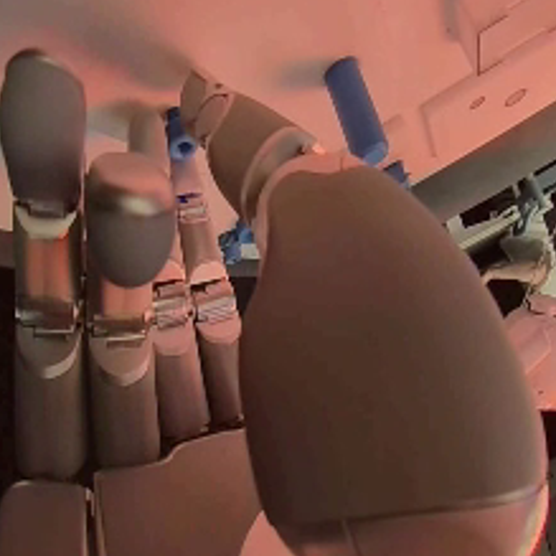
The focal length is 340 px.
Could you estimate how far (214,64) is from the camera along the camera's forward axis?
0.403ft

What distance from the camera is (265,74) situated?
138mm

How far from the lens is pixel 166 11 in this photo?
9.4 cm

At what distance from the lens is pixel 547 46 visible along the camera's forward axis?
0.567ft

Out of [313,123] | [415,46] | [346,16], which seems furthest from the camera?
[313,123]

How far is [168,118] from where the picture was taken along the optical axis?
0.12 m

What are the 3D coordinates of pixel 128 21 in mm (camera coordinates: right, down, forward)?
(-49, -66, 91)

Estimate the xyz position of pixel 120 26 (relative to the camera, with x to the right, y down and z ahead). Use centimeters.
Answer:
(-5.2, -6.5, 9.2)

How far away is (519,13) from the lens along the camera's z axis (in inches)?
4.83

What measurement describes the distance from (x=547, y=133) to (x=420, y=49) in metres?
0.39

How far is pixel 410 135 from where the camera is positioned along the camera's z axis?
0.24 m

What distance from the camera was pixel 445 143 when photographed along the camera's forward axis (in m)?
0.27

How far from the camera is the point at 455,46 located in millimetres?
160

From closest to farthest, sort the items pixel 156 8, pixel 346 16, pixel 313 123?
pixel 156 8
pixel 346 16
pixel 313 123

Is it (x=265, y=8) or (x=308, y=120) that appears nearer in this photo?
(x=265, y=8)

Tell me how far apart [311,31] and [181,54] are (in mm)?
53

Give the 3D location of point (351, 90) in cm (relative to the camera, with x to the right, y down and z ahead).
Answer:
(3.0, -6.1, 12.8)

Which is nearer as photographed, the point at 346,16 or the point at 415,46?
the point at 346,16

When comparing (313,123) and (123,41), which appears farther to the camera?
(313,123)

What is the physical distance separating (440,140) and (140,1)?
252 mm

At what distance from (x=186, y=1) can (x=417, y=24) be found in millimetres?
109

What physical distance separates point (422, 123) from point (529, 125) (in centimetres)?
22.3

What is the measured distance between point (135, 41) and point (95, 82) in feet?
0.07
